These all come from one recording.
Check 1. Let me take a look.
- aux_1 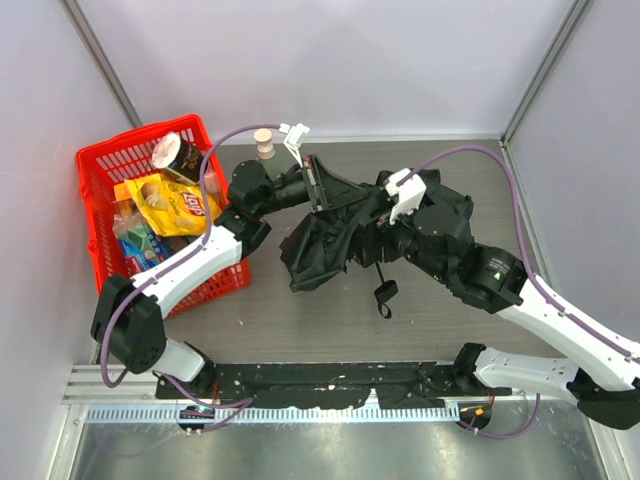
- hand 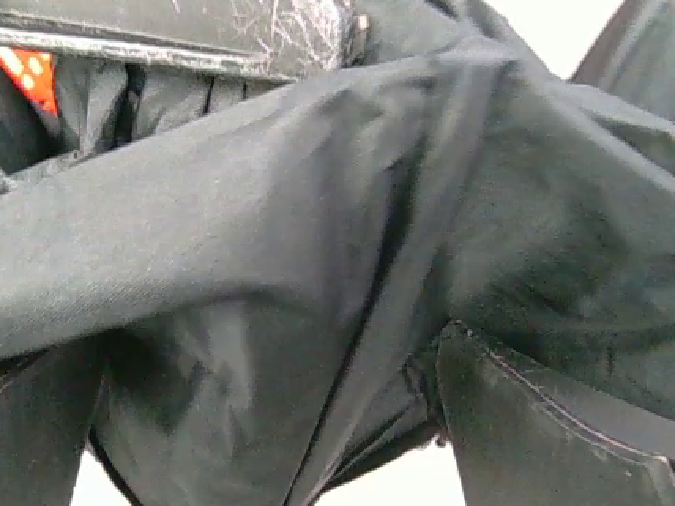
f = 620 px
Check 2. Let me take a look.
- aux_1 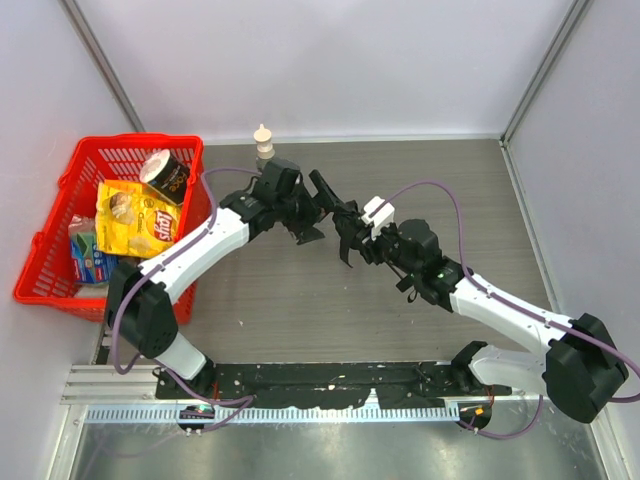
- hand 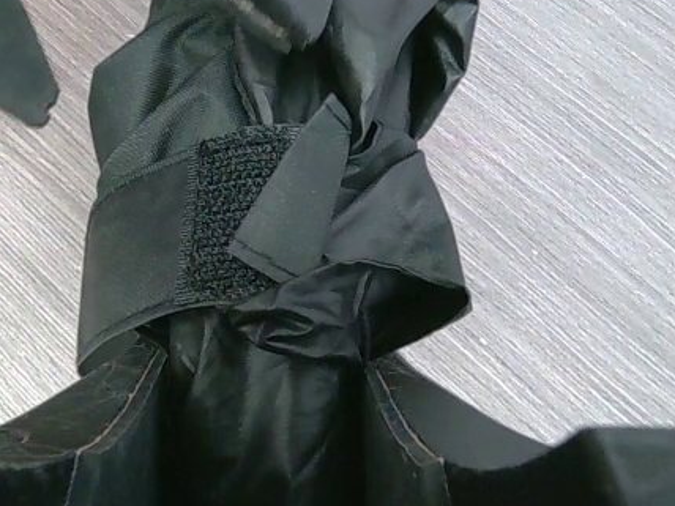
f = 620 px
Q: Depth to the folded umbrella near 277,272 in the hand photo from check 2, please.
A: About 9 cm.
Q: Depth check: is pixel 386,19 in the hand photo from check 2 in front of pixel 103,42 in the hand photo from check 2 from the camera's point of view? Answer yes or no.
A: yes
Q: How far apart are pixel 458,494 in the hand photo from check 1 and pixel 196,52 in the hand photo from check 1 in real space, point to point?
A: About 39 cm, straight-line.
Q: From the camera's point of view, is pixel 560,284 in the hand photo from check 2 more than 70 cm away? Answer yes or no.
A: no
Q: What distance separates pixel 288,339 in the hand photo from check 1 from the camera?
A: About 10 cm.
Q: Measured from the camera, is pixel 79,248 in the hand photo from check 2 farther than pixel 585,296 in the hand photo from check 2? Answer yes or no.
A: no
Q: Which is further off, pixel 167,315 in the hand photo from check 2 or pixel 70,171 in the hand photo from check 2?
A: Pixel 70,171 in the hand photo from check 2, I'd say.
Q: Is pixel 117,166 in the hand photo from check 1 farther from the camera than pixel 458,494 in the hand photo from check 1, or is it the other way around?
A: Pixel 458,494 in the hand photo from check 1 lies farther out.
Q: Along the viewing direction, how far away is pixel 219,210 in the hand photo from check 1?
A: Depth: 8 cm.
